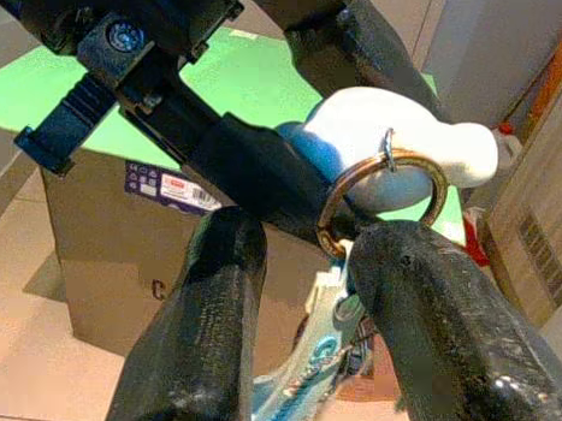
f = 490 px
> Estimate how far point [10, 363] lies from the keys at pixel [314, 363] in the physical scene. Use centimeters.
approx. 104 centimeters
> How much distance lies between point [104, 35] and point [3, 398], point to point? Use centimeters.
approx. 103 centimeters
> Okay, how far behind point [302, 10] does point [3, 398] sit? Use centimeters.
approx. 78 centimeters
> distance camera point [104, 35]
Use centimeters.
approx. 9 centimeters
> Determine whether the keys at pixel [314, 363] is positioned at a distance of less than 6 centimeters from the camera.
no
